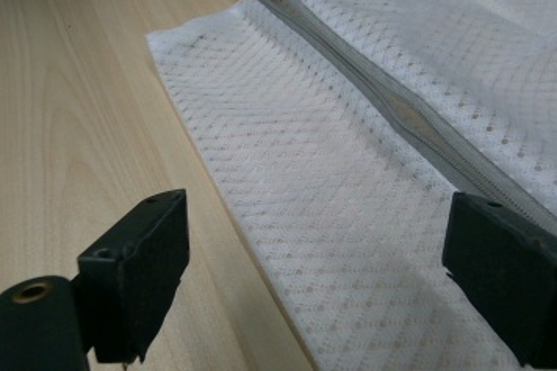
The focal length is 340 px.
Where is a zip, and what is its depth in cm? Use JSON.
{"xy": [421, 129], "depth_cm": 13.5}
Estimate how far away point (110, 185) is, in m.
0.15
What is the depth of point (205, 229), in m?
0.13
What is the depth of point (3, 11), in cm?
24.2
